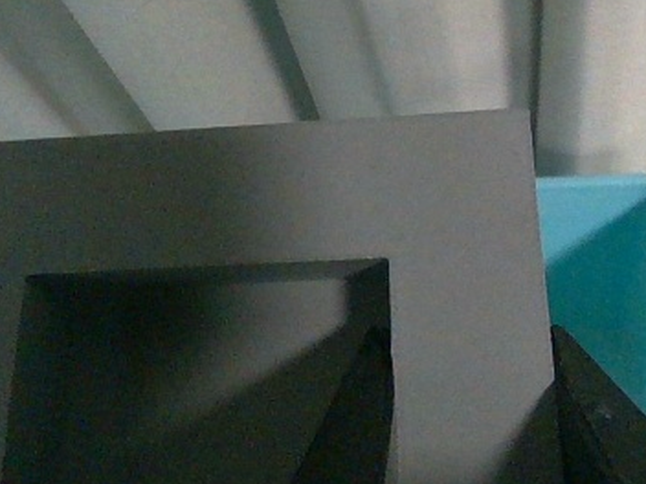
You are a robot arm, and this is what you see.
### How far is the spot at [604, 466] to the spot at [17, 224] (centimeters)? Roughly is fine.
8 cm or so.

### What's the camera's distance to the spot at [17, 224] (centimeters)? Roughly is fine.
That's 10 cm.

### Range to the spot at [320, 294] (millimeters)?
111 mm or so.

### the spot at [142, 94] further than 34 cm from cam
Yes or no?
no

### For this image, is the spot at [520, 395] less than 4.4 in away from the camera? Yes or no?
yes

